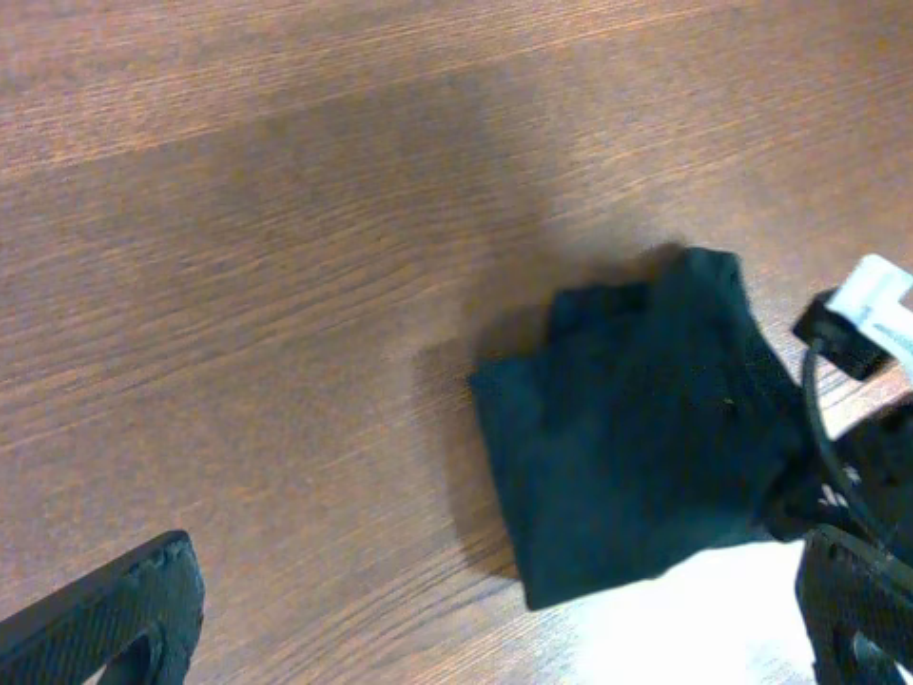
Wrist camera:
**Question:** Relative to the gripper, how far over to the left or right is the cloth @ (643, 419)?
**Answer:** right 0.078 meters

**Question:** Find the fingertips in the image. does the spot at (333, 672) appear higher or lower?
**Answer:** lower

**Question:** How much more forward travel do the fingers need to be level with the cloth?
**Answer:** approximately 0.219 meters

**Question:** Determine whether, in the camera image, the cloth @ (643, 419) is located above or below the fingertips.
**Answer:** above

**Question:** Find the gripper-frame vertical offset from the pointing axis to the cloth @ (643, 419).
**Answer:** down 0.116 meters

